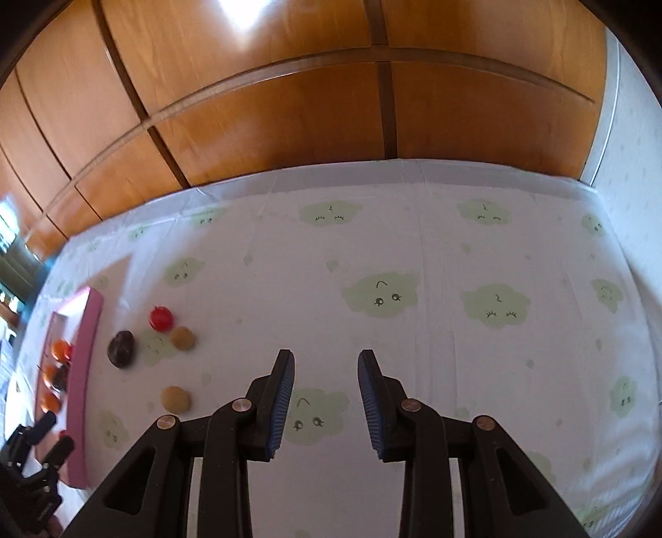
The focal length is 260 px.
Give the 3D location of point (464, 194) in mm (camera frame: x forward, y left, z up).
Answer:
(260, -168, 114)

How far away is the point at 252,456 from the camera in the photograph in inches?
2.47

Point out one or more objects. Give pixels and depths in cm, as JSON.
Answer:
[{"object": "bench", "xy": [455, 248], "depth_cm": 22.3}]

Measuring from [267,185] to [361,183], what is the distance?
0.13 metres

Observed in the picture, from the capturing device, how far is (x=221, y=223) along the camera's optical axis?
1.011 ft

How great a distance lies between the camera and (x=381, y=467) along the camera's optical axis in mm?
140

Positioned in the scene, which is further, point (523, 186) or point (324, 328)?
point (523, 186)

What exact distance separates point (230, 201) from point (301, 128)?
5.81 inches

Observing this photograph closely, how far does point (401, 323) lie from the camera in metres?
0.20

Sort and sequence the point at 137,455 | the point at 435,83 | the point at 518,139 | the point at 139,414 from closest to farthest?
the point at 137,455 < the point at 139,414 < the point at 435,83 < the point at 518,139

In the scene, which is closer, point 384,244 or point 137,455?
point 137,455

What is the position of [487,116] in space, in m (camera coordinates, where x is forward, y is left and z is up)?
(0.239, -0.226, 0.240)

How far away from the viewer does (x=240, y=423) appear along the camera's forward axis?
67mm

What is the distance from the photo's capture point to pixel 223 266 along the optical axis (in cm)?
26.6

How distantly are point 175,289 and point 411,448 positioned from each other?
291mm

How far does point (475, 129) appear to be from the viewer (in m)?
0.26

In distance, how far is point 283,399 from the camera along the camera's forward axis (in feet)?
0.28

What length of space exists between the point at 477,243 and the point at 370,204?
0.412 feet
